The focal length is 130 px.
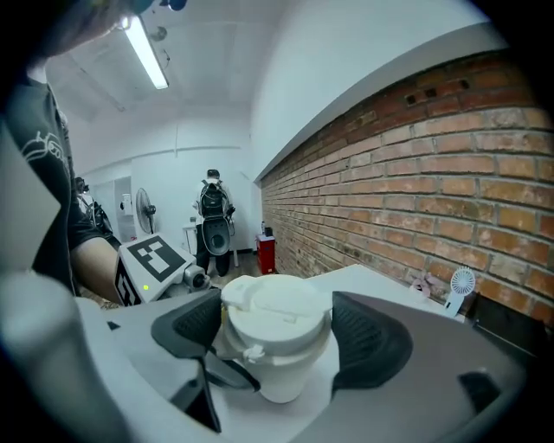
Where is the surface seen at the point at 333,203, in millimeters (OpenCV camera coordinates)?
(300, -112, 655)

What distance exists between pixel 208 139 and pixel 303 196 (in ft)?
7.412

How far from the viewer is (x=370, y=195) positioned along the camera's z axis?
447 mm

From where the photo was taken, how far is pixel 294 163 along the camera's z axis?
1032 mm

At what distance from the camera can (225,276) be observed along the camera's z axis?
176.1 cm

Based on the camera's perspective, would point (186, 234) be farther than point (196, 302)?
Yes

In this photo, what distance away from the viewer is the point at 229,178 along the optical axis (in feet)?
7.362

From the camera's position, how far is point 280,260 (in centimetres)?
157.0

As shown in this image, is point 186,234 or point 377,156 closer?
point 377,156

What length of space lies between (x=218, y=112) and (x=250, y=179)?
1.534 metres

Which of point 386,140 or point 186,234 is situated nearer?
point 386,140

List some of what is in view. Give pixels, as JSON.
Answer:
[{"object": "lid", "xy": [275, 303]}]

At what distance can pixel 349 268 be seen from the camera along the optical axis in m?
0.486

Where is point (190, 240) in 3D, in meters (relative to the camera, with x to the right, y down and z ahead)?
(-1.395, 0.260, 1.878)

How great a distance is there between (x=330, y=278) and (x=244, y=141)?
266.2 centimetres

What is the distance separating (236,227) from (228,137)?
1752 mm

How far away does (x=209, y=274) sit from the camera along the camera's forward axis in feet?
5.862

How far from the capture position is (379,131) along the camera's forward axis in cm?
35.0
